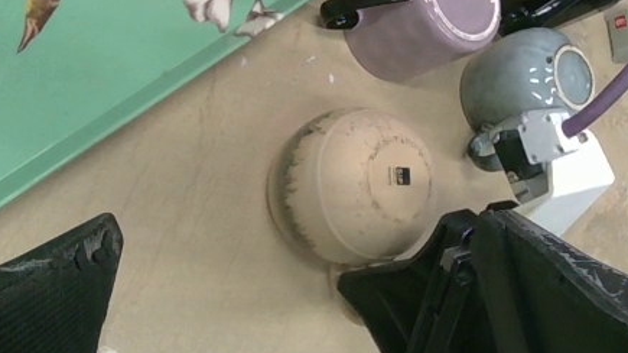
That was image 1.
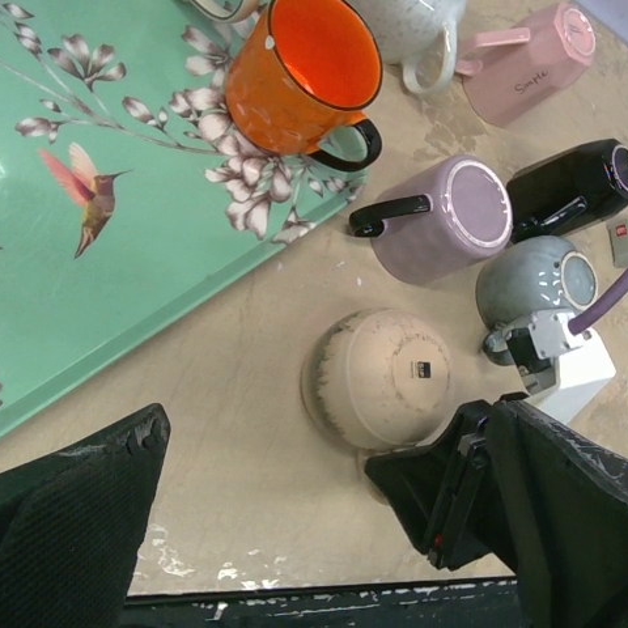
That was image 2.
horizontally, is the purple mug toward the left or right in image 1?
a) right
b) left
a
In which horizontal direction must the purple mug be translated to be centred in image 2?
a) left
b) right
a
